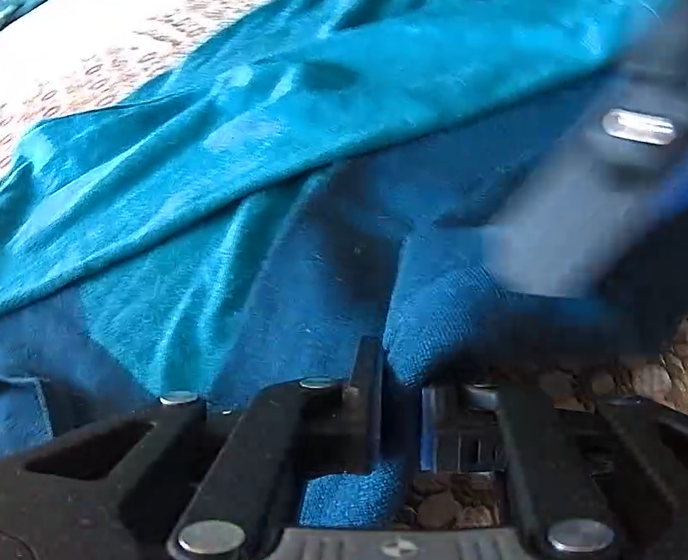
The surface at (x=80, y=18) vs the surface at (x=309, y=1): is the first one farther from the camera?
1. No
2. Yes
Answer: 2.
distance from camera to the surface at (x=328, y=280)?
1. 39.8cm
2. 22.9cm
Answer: 2.
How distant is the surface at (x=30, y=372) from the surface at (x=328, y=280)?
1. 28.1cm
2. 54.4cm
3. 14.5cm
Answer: 3.
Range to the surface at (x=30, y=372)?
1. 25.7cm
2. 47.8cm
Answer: 1.
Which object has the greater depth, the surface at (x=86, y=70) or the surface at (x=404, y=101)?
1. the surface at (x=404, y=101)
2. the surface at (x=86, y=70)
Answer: 2.
